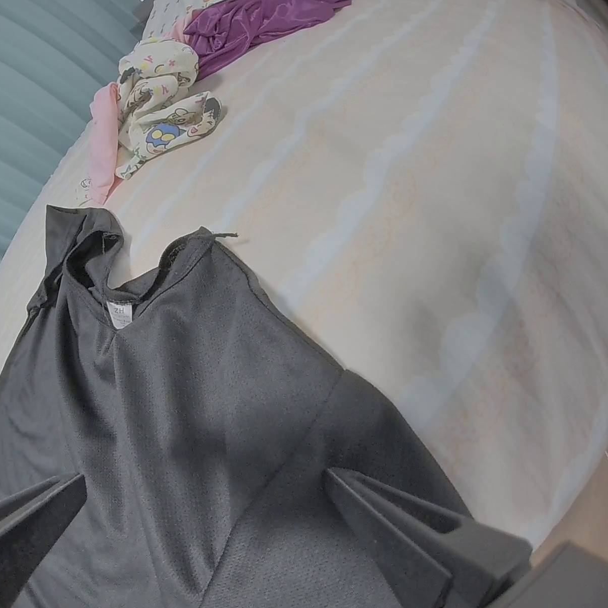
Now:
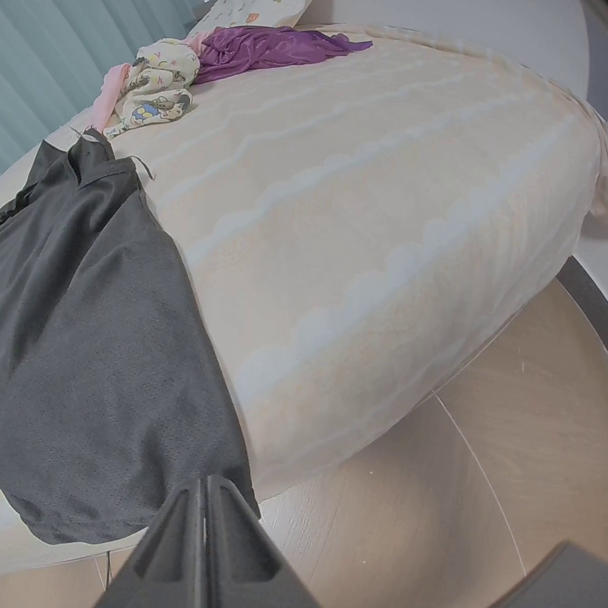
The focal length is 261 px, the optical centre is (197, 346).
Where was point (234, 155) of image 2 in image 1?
[371, 187]
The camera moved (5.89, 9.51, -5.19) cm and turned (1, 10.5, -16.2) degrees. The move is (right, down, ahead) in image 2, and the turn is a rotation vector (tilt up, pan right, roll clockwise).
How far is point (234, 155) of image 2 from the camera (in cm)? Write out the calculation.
Same point in image 1: (371, 187)
Lens distortion: too large to triangulate
Estimated depth ≈ 17.6 cm
